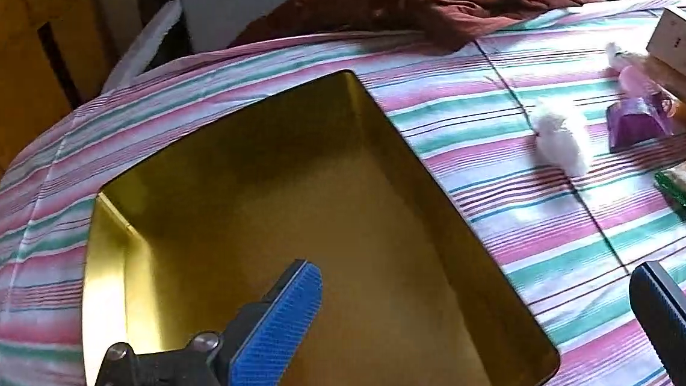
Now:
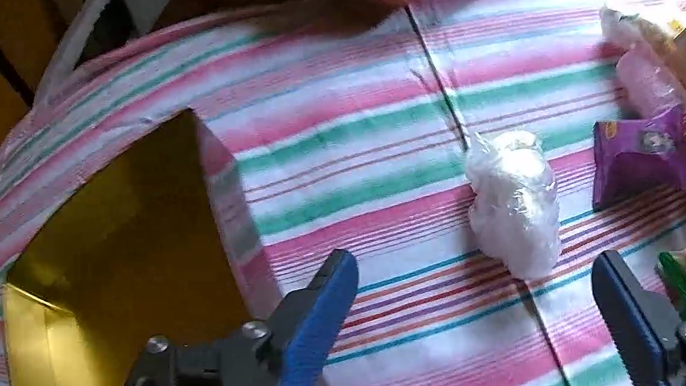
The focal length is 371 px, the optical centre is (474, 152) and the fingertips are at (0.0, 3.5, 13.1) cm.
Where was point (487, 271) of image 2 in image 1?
[548, 177]
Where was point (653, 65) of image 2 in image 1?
[643, 75]
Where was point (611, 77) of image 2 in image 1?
[616, 86]
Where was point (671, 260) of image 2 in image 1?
[663, 176]
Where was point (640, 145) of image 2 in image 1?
[636, 110]
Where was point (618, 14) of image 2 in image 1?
[619, 50]
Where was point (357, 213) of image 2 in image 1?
[463, 146]
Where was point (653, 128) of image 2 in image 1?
[643, 101]
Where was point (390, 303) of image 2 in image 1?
[489, 192]
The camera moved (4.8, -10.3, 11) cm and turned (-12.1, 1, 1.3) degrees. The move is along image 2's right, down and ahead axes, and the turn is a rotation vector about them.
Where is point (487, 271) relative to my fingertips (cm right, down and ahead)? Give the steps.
In image 1: (548, 177)
Lens distortion: small
With the camera's turn undone = (548, 177) rotated by (12.1, -1, -1.3) degrees = (542, 97)
Disparity in y = 97 - 271 = -174 px
Pixels from centre = 97 - 152 = -55 px
Depth = (focal length * move down - pixels from centre * move ahead) / disparity = (371 * (-10.3) - (-55) * 11) / (-174) = (-3821.3 - (-605)) / (-174) = -3216.3 / (-174) = 18.5 cm
Right of the camera ~ 0.7 cm
Down from the camera ~ 6.1 cm
From the fingertips = (right, down, depth) - fingertips = (0.7, 6.1, 18.5) - (0.0, 3.5, 13.1) = (0.7, 2.6, 5.4) cm
Between the fingers? no
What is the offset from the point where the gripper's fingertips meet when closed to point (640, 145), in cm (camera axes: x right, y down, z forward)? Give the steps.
In image 1: (636, 110)
Lens distortion: small
With the camera's turn undone = (636, 110) rotated by (12.1, -1, -1.3) degrees = (634, 24)
Disparity in y = 24 - 145 = -121 px
Pixels from centre = 24 - 152 = -128 px
Depth = (focal length * move down - pixels from centre * move ahead) / disparity = (371 * (-10.3) - (-128) * 11) / (-121) = (-3821.3 - (-1408)) / (-121) = -2413.3 / (-121) = 19.9 cm
Right of the camera ~ 9.6 cm
Down from the camera ~ -0.4 cm
From the fingertips = (right, down, depth) - fingertips = (9.6, -0.4, 19.9) - (0.0, 3.5, 13.1) = (9.6, -3.9, 6.8) cm
Between the fingers? no
